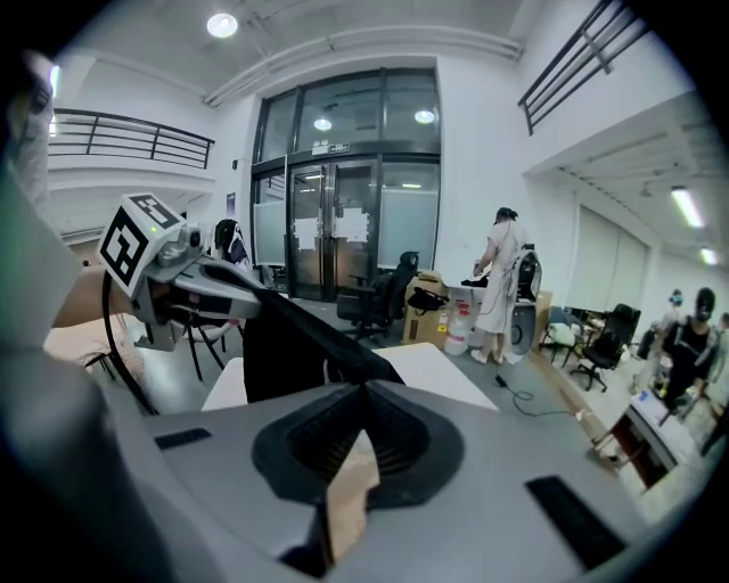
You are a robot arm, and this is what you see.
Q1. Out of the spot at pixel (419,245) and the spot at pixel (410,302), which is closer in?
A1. the spot at pixel (410,302)

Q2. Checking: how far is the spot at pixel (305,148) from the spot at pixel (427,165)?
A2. approximately 211 cm

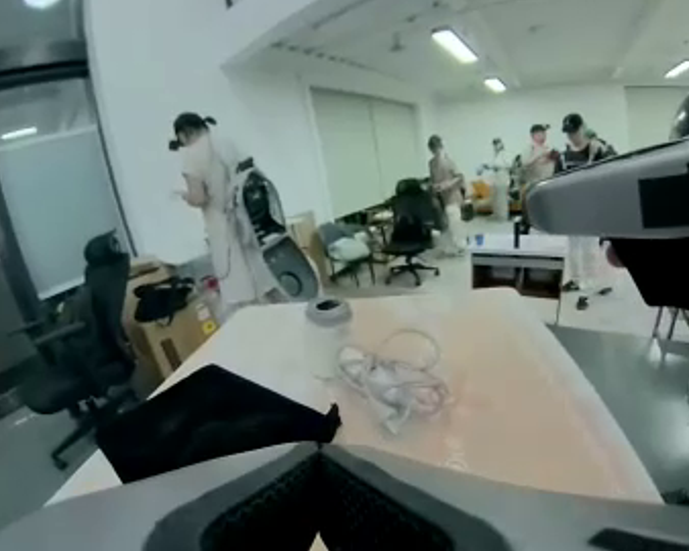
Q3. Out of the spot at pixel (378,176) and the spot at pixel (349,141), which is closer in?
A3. the spot at pixel (349,141)

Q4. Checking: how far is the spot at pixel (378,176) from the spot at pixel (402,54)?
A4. approximately 191 cm

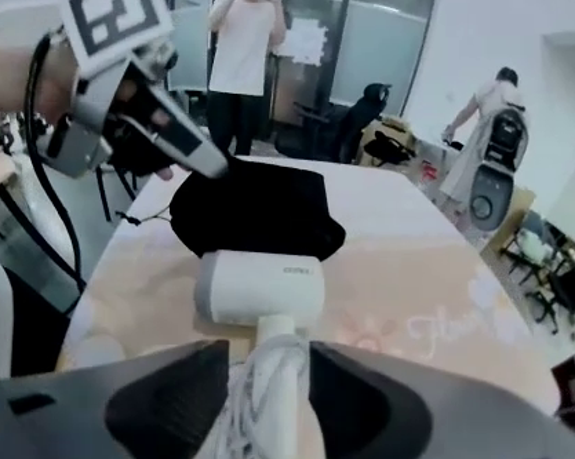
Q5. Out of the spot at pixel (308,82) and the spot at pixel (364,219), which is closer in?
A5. the spot at pixel (364,219)

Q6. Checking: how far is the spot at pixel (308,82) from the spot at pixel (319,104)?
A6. approximately 30 cm

